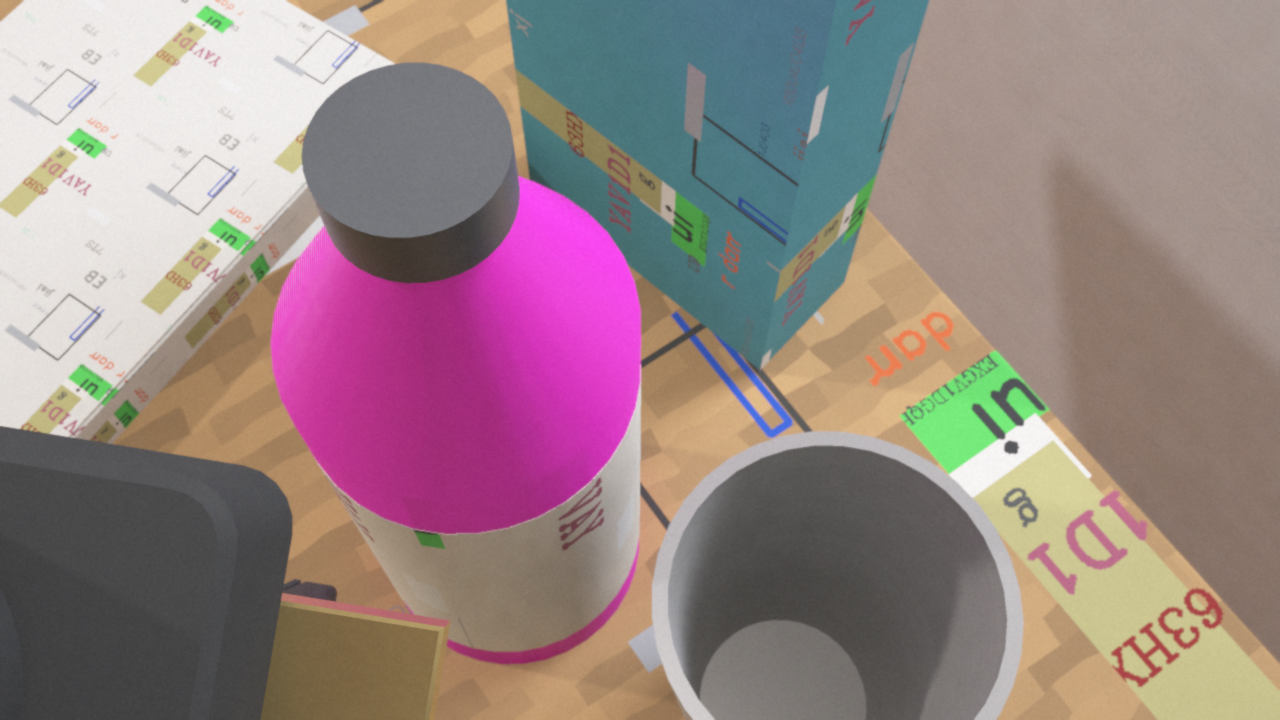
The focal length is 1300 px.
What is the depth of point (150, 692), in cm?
13.1
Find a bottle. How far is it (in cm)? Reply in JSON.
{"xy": [465, 366], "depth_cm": 20.6}
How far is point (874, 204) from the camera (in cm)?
112.8
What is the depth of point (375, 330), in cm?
20.3
